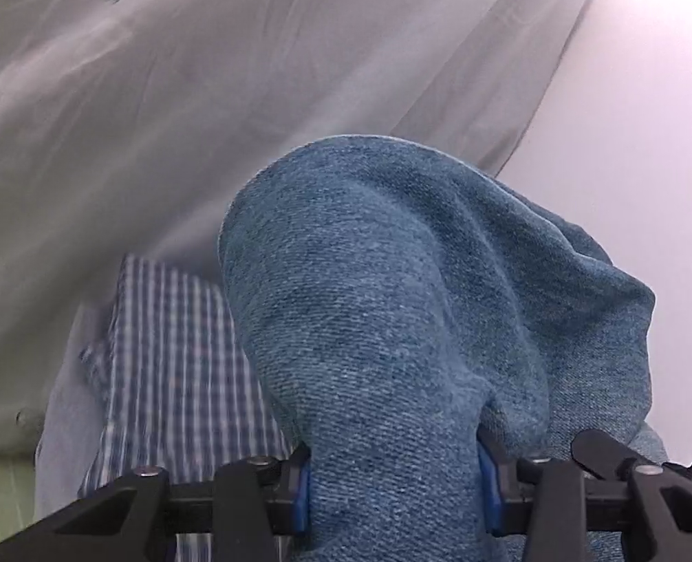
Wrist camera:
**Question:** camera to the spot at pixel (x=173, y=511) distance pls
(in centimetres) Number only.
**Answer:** 8.8

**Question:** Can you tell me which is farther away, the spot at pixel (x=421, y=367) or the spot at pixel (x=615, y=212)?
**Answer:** spot at pixel (x=615, y=212)

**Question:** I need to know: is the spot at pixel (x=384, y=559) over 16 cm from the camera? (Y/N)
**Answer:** N.

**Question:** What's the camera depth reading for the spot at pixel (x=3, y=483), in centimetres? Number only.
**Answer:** 38.8

